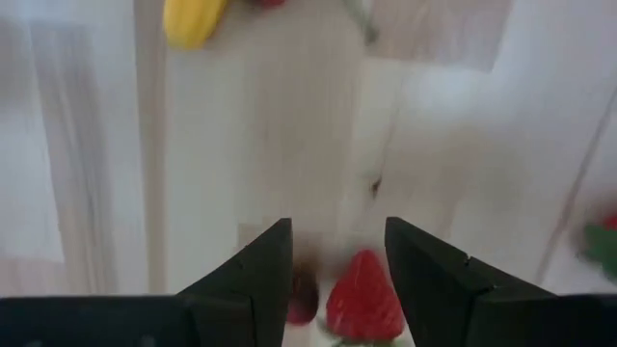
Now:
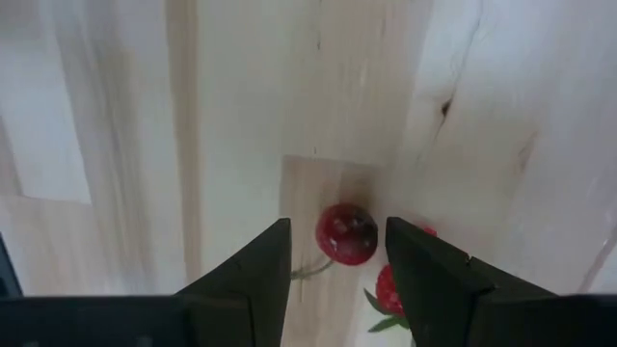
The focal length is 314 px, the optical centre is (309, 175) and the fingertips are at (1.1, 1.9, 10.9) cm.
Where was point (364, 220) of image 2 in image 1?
[308, 285]
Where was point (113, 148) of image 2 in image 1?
[88, 212]
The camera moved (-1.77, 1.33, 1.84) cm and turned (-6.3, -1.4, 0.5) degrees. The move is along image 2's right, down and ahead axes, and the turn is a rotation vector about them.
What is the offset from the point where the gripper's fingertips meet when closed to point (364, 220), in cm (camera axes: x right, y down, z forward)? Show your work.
Match in image 1: (308, 285)
Lens distortion: small
With the camera's turn undone = (308, 285) rotated by (6.3, 1.4, -0.5) degrees = (316, 248)
Parallax in x = 316 - 364 = -48 px
Pixels from centre = 316 - 309 = 7 px
Depth = (focal length * move right - pixels from centre * move ahead) / parallax = (314 * (-1.77) - 7 * 1.84) / (-48) = (-555.78 - 12.88) / (-48) = -568.66 / (-48) = 11.8 cm
Right of the camera = (x - centre x) * depth / focal length = (364 - 309) * 11.8 / 314 = 2.1 cm
Down from the camera = (y - centre y) * depth / focal length = (220 - 175) * 11.8 / 314 = 1.7 cm
Offset = (right, down, depth) - fingertips = (2.1, 1.7, 11.8) - (1.1, 1.9, 10.9) = (1.0, -0.2, 0.9) cm
Would closing now pinch that exact spot? maybe
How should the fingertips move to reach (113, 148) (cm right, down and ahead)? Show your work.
Match in image 1: (88, 212)
Lens distortion: small
With the camera's turn undone = (88, 212) rotated by (6.3, 1.4, -0.5) degrees = (101, 179)
Parallax in y = 179 - 148 = 31 px
Pixels from centre = 179 - 175 = 4 px
Depth = (focal length * move down - pixels from centre * move ahead) / parallax = (314 * 1.33 - 4 * 1.84) / 31 = (417.62 - 7.36) / 31 = 410.26 / 31 = 13.2 cm
Right of the camera = (x - centre x) * depth / focal length = (113 - 309) * 13.2 / 314 = -8.2 cm
Down from the camera = (y - centre y) * depth / focal length = (148 - 175) * 13.2 / 314 = -1.1 cm
Offset = (right, down, depth) - fingertips = (-8.2, -1.1, 13.2) - (1.1, 1.9, 10.9) = (-9.3, -3.0, 2.3) cm
Would closing now pinch that exact spot? no
